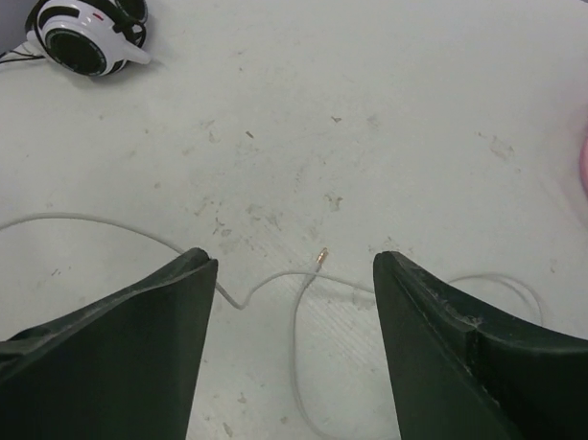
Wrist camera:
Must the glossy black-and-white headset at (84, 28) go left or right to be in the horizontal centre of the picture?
Right.
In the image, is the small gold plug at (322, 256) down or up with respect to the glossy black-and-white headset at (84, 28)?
Down.
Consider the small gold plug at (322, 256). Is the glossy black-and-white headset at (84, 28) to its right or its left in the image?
Left.
